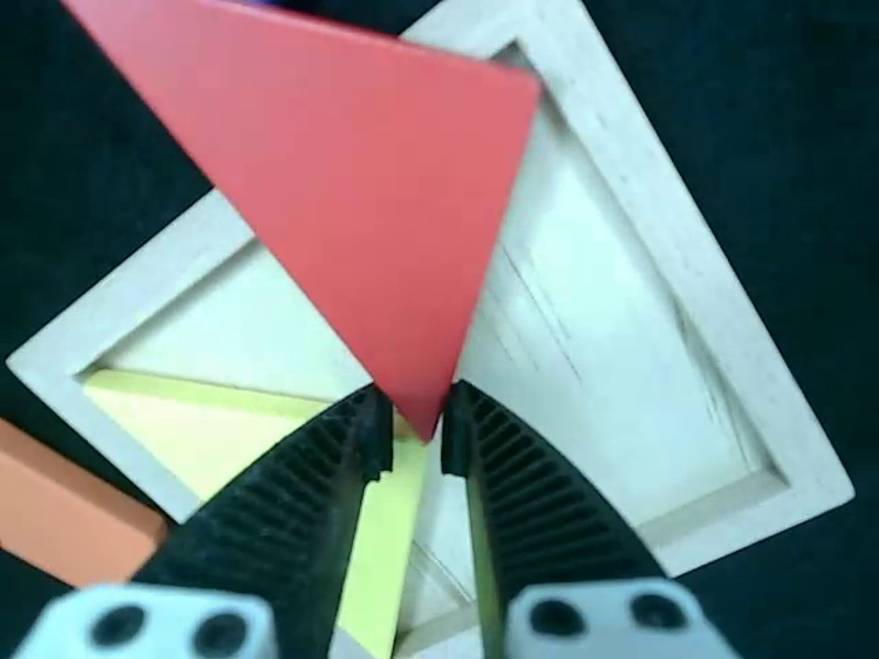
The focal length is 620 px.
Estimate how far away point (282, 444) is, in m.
0.106
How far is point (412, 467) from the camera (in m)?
0.134
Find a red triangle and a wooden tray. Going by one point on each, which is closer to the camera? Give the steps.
Red triangle: at (364, 150), depth: about 10.2 cm
Wooden tray: at (618, 332), depth: about 12.2 cm
Depths: 10.2 < 12.2
Answer: red triangle
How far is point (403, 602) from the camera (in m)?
0.155
